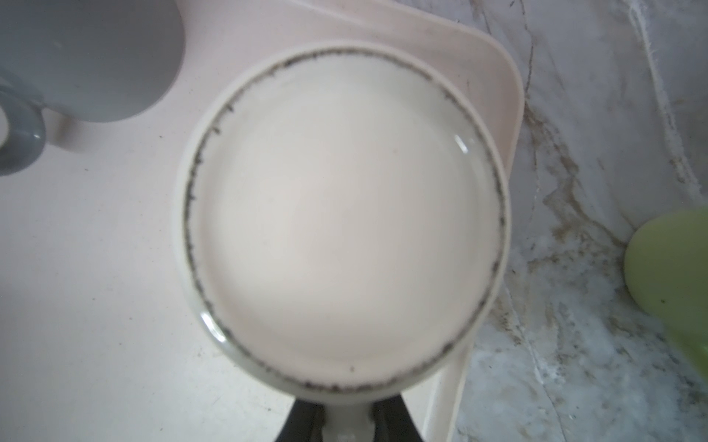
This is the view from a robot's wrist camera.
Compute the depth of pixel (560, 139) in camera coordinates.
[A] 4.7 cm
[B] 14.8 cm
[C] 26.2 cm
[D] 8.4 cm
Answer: [B] 14.8 cm
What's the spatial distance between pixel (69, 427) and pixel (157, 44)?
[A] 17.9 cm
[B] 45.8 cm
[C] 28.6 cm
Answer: [A] 17.9 cm
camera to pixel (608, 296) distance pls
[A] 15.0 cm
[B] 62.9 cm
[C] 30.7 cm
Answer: [A] 15.0 cm
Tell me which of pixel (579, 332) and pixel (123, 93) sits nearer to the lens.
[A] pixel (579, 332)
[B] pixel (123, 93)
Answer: [B] pixel (123, 93)
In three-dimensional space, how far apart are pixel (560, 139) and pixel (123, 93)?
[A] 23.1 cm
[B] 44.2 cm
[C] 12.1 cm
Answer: [A] 23.1 cm
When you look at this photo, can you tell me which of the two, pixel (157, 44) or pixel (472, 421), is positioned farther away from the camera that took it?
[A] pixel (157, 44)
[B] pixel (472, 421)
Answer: [B] pixel (472, 421)
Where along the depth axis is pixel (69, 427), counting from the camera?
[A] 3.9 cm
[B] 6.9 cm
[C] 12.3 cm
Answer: [C] 12.3 cm
